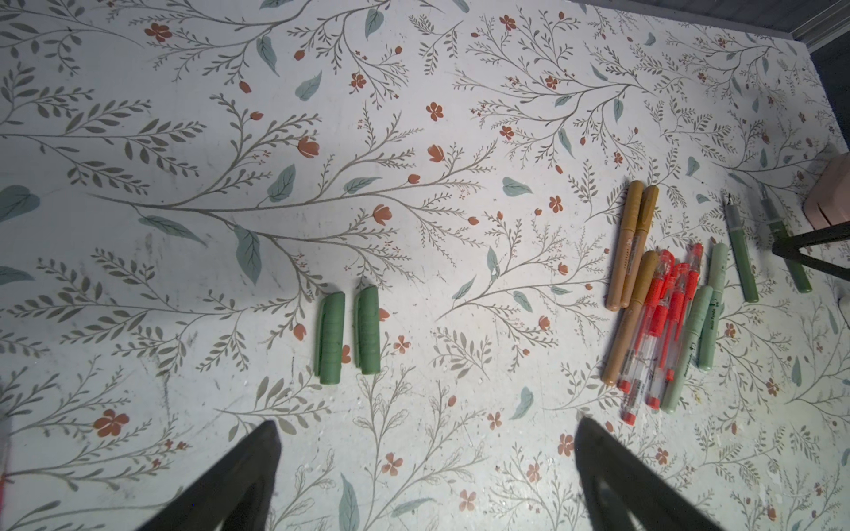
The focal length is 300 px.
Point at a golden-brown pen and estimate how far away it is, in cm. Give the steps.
Location: (635, 189)
Opposite edges: (611, 310), (637, 180)
Span in the image = sqrt((637 - 611)^2 + (310 - 180)^2) = 133 px
Actual span ≈ 13.7 cm
Depth = focal length * actual span / span in the image = 300 * 13.7 / 133 = 30.9 cm
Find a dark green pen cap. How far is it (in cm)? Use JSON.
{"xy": [367, 317], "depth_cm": 20.9}
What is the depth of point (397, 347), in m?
0.221
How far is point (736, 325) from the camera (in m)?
0.328
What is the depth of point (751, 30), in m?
0.466
